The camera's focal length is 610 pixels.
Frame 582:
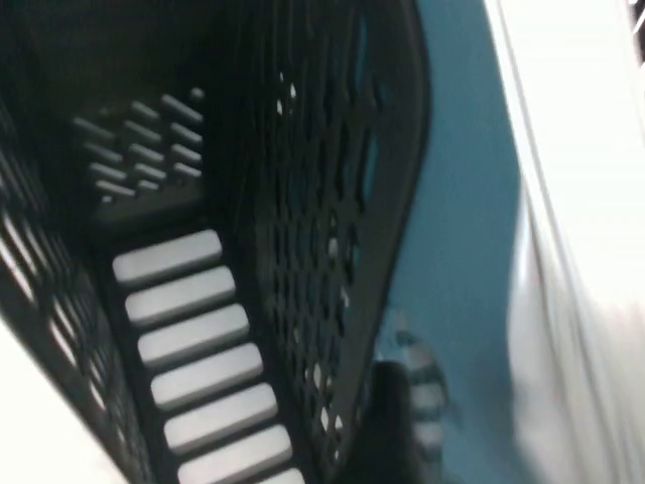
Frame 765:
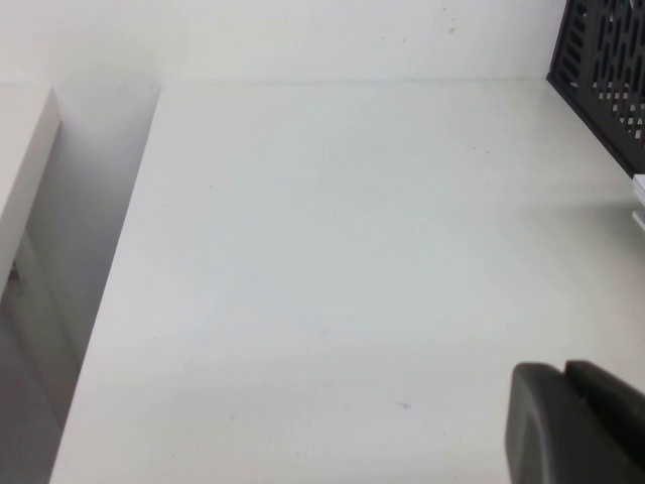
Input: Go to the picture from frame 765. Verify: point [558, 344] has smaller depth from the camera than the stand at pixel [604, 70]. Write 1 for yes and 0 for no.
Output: 1
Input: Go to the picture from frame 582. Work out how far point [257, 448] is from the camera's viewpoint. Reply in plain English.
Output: From the lens, point [257, 448] is about 353 millimeters away.
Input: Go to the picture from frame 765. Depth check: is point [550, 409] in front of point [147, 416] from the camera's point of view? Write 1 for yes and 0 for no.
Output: 1
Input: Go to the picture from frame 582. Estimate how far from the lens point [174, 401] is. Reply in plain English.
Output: Relative to the camera, point [174, 401] sits at a depth of 343 millimeters.
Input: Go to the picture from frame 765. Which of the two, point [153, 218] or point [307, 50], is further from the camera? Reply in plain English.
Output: As for point [153, 218] and point [307, 50], the farther away is point [307, 50].
